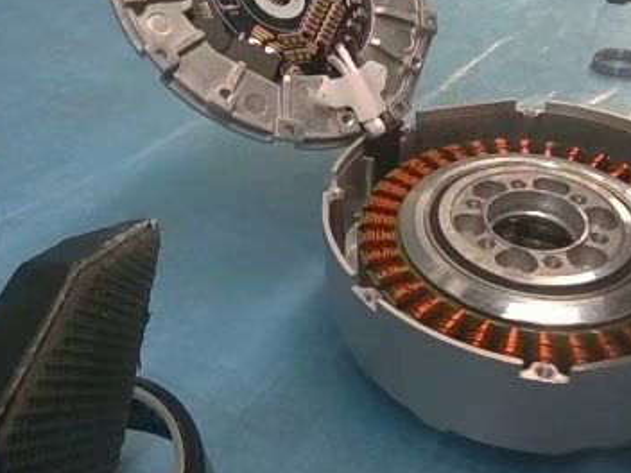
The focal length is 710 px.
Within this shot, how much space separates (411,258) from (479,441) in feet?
0.134

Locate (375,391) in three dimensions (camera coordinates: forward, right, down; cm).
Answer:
(16.4, 1.4, 3.5)

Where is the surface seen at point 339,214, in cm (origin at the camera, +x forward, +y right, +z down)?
(17.1, 0.6, -0.5)

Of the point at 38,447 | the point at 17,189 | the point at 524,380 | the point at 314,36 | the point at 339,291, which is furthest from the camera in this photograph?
the point at 17,189

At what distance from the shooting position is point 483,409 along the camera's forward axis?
0.443 feet

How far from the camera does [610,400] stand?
12.7cm

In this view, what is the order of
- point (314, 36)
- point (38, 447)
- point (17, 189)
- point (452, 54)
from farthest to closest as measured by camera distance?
point (452, 54), point (17, 189), point (314, 36), point (38, 447)

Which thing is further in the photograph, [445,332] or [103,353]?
[445,332]

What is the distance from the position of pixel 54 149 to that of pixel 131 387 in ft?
0.605

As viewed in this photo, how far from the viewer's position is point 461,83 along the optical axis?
28.0 centimetres

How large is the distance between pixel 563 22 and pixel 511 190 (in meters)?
0.194

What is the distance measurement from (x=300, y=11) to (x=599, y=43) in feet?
0.566

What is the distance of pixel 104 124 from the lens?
0.882 feet

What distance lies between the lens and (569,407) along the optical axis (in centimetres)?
12.9

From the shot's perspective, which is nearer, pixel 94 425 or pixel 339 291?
pixel 94 425

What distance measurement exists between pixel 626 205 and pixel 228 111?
95 mm

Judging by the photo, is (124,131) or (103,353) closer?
(103,353)

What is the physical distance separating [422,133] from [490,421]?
8.4 centimetres

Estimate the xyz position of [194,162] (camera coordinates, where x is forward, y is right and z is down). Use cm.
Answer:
(24.0, -4.1, -2.5)

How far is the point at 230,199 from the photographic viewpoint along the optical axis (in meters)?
0.223

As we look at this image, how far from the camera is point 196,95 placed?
0.549 feet

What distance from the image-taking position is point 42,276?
0.079 m

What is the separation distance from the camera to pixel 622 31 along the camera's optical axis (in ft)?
1.021
